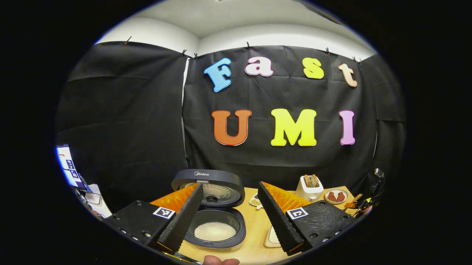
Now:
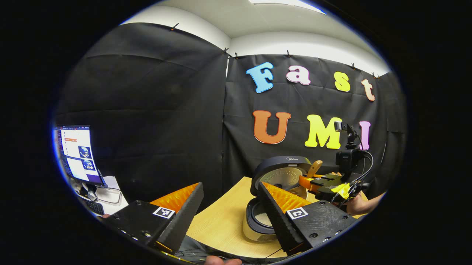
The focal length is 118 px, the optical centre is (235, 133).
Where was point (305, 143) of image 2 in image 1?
[272, 142]
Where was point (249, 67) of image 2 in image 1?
[207, 66]
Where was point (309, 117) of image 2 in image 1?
[273, 112]
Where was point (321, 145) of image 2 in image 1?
[292, 143]
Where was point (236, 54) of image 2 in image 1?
[195, 55]
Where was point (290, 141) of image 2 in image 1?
[253, 141]
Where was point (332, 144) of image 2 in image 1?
[305, 140]
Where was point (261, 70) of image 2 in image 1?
[219, 67]
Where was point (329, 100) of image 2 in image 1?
[297, 90]
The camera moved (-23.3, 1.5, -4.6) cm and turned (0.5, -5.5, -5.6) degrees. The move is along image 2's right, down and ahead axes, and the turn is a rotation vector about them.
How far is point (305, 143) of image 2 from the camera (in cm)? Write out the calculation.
Match in image 1: (272, 142)
Lens distortion: too large to triangulate
Depth by eye ≈ 81.3 cm
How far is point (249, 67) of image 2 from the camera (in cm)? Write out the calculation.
Match in image 1: (207, 66)
Lens distortion: too large to triangulate
Depth by eye ≈ 97.4 cm
